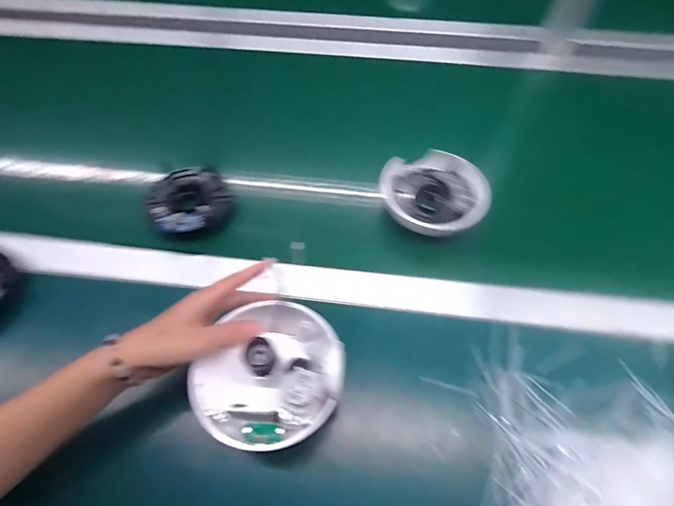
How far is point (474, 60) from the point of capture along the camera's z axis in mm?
699

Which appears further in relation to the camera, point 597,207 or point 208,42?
point 208,42

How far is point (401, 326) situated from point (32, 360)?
1.328 ft

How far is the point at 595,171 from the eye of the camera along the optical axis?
2.192 feet

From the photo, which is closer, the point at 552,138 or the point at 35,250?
the point at 35,250

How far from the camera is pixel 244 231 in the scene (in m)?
0.495

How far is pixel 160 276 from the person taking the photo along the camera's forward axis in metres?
0.448

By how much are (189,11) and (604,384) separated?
3.040 ft

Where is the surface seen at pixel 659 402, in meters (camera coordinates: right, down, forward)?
(0.311, 0.144, 0.364)

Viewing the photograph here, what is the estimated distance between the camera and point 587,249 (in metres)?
0.693

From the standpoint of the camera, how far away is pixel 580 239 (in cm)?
69.6

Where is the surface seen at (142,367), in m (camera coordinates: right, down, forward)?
(-0.151, 0.089, 0.295)

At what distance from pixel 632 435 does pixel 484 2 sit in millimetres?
1007

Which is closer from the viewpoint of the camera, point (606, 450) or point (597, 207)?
point (606, 450)

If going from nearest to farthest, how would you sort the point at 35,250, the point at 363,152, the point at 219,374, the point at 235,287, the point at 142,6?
the point at 219,374 < the point at 235,287 < the point at 35,250 < the point at 142,6 < the point at 363,152

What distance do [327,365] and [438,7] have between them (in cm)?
100.4

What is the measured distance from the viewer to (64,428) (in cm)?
29.8

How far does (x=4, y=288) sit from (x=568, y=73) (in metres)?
0.849

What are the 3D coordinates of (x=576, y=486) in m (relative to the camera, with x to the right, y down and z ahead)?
(0.204, 0.198, 0.322)

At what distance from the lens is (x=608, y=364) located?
1.250 feet

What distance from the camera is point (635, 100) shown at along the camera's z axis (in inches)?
23.96

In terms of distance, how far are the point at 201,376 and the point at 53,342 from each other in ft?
0.771

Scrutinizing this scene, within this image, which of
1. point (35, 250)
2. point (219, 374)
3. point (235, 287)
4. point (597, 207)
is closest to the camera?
point (219, 374)
